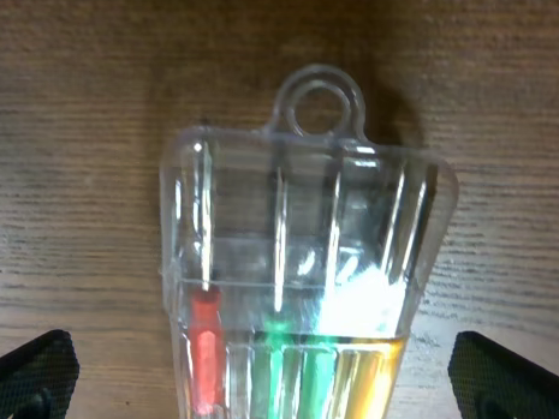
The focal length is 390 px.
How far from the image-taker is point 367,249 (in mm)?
118

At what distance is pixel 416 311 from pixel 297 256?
4.9 centimetres

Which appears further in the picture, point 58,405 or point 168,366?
point 168,366

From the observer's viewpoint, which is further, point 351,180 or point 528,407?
point 351,180

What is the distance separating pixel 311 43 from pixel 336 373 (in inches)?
3.97

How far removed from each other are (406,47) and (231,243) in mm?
71

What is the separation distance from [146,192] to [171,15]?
50 millimetres

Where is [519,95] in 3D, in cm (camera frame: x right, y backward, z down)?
(6.2, -10.4, -3.0)

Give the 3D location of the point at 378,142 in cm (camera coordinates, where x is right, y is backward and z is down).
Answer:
(2.7, -10.9, -1.9)

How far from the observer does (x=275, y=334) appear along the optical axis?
0.123m

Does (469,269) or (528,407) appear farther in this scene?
(469,269)

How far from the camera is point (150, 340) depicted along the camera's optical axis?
0.143 metres

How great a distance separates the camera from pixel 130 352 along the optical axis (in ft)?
0.478

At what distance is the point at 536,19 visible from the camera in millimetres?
96

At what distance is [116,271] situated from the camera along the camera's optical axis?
129 millimetres

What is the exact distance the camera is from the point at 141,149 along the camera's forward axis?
0.359ft

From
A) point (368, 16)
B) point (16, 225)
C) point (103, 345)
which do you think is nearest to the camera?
point (368, 16)

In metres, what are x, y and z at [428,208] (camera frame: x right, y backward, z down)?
(0.044, -0.118, 0.000)

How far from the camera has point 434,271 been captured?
0.423 feet

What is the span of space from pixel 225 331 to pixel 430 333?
0.073m

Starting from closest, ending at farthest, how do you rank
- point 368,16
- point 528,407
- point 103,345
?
point 528,407
point 368,16
point 103,345

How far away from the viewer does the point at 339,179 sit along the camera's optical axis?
112mm

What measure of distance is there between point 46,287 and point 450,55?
144 mm
